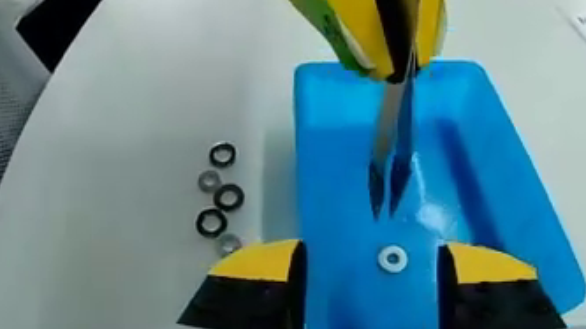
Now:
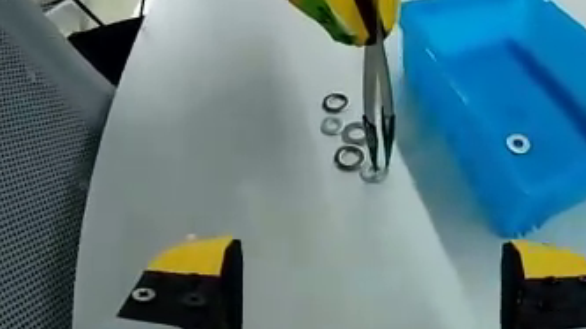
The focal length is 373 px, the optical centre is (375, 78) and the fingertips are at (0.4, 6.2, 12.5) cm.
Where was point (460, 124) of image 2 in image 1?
[324, 221]
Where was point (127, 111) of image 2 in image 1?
[53, 119]
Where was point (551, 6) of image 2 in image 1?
[494, 96]
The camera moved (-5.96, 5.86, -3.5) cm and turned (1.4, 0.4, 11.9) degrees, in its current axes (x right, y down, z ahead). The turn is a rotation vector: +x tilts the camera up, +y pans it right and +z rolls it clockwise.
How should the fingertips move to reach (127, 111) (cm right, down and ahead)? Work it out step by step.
Match in image 1: (53, 119)
Lens distortion: too large to triangulate
Estimated depth ≈ 25.8 cm
Right of the camera ≈ -20.5 cm
Down from the camera ≈ 2.7 cm
From the fingertips = (right, down, depth) - fingertips = (-20.5, 2.7, 25.8) - (0.4, 6.2, 12.5) = (-20.9, -3.5, 13.3) cm
Between the fingers? no
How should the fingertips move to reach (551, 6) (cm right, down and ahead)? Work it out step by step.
Match in image 1: (494, 96)
Lens distortion: too large to triangulate
Estimated depth ≈ 25.7 cm
Right of the camera ≈ 13.4 cm
Down from the camera ≈ -5.5 cm
From the fingertips = (right, down, depth) - fingertips = (13.4, -5.5, 25.7) - (0.4, 6.2, 12.5) = (13.0, -11.7, 13.2) cm
Between the fingers? no
